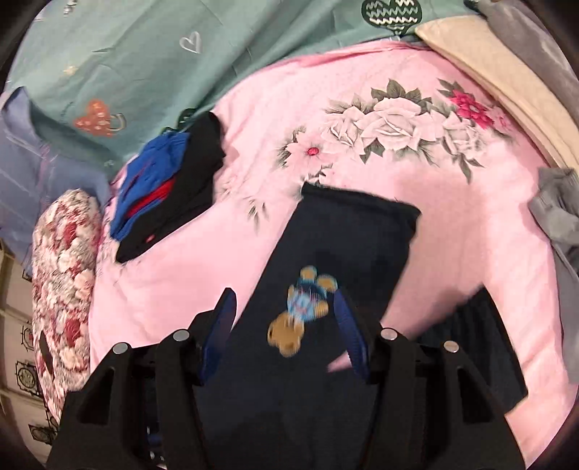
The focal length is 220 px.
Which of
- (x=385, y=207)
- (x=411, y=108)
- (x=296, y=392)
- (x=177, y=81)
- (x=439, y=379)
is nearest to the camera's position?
(x=439, y=379)

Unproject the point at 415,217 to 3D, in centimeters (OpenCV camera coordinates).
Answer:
(12.3, -1.8, 18.7)

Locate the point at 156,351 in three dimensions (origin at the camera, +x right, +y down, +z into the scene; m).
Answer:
(-0.047, 0.041, 0.062)

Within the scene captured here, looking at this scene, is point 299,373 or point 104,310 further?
point 104,310

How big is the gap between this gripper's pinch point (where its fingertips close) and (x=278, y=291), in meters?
0.092

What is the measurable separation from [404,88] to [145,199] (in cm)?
46.5

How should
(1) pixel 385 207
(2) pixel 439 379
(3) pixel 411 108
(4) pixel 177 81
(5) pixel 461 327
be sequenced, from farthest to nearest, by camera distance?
(4) pixel 177 81, (3) pixel 411 108, (1) pixel 385 207, (5) pixel 461 327, (2) pixel 439 379

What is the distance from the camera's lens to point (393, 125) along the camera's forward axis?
0.800ft

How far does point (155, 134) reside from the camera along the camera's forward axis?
494 millimetres

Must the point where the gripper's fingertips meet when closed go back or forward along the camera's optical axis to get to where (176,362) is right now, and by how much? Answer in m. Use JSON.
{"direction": "back", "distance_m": 0.072}

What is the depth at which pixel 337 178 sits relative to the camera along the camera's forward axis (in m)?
0.250

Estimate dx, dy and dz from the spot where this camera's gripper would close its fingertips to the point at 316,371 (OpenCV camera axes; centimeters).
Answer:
(2.5, 8.1, 3.7)

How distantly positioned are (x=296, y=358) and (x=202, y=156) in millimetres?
307

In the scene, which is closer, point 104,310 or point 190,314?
point 190,314

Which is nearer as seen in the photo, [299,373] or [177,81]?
[299,373]

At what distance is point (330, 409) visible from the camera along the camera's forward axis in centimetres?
14.4

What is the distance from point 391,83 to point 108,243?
731 millimetres

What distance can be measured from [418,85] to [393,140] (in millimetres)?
143

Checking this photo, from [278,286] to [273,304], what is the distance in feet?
0.060

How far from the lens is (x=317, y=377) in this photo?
162 millimetres

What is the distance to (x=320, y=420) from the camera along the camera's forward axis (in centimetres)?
14.3

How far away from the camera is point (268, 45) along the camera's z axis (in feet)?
1.113

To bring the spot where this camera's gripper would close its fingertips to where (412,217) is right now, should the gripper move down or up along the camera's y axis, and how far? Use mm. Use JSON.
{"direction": "up", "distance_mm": 54}

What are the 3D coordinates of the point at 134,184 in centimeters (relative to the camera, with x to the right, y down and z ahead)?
(-27.7, -9.3, 32.9)

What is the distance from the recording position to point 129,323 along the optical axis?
1.039 ft

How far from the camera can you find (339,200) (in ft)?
0.737

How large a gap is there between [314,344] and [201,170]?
285 mm
